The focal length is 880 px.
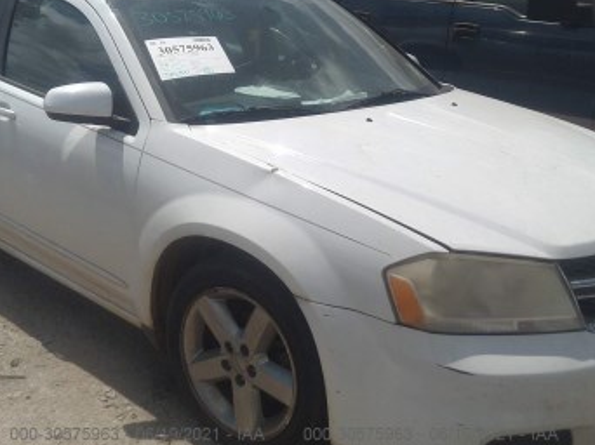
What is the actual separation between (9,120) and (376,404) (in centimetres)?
207

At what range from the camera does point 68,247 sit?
350 centimetres

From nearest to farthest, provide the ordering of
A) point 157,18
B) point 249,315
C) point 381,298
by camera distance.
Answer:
1. point 381,298
2. point 249,315
3. point 157,18

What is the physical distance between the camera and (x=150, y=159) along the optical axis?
307cm

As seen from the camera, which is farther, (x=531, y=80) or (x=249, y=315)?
(x=531, y=80)

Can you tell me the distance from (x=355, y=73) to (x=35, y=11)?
1.41 meters

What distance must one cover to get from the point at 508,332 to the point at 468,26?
400cm

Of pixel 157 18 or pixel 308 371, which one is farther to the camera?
pixel 157 18

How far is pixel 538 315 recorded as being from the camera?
8.03 feet

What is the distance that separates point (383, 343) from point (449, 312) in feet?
0.66

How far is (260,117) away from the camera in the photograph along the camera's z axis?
3206 millimetres

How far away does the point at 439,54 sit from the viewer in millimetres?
6194

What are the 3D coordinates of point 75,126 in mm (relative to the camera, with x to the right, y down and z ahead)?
(-856, -372, 3380)

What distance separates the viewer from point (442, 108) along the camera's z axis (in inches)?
144

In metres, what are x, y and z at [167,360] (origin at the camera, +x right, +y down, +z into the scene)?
(-0.48, 0.51, 3.25)

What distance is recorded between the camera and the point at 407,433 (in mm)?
2465

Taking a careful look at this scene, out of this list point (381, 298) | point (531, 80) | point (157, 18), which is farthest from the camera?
point (531, 80)

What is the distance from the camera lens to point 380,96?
366cm

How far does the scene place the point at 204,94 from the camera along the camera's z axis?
3256 millimetres

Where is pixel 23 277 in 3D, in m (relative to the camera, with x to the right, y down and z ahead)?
(-1.42, 0.28, 4.53)

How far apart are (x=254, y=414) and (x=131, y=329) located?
1.26m

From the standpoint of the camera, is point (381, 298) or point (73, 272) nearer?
point (381, 298)

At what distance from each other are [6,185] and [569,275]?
7.83 ft
